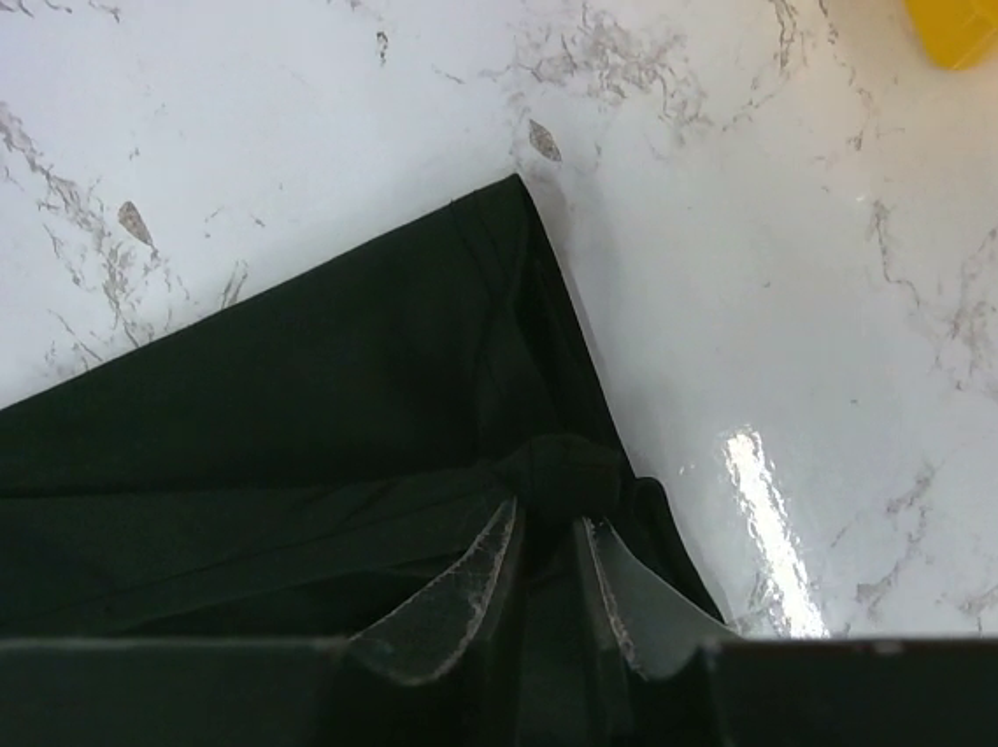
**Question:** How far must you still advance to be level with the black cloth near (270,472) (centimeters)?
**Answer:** 4 centimeters.

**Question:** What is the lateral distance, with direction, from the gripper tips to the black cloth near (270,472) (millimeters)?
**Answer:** 82 millimeters left.

